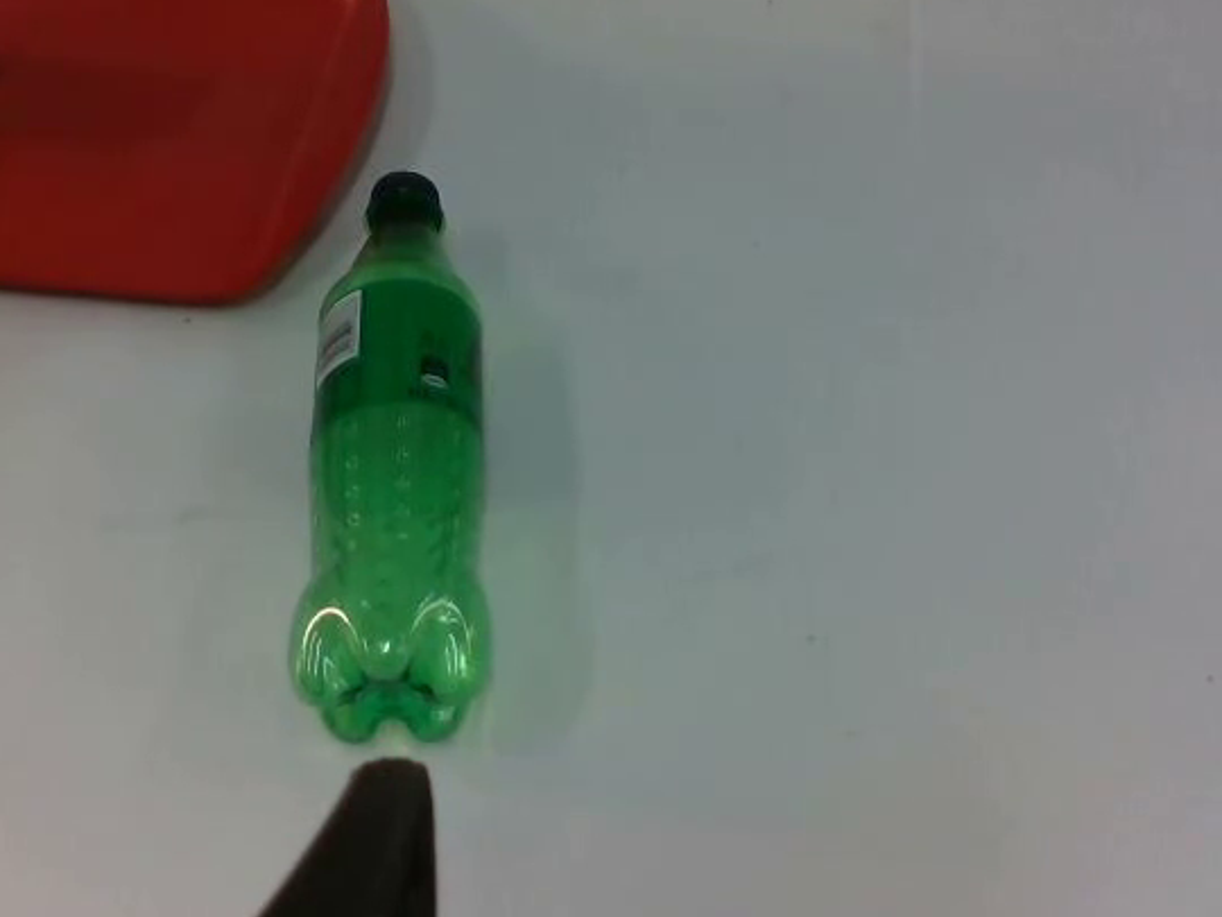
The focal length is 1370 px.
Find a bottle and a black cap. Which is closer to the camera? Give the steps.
Bottle: at (390, 637), depth ≈ 40.7 cm
Black cap: at (403, 198), depth ≈ 54.6 cm
Compare the depths: 40.7 < 54.6
Closer to the camera: bottle
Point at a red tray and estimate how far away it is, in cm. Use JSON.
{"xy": [159, 118], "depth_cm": 64.5}
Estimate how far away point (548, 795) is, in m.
0.427
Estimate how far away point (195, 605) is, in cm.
47.4
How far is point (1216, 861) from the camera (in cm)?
41.0
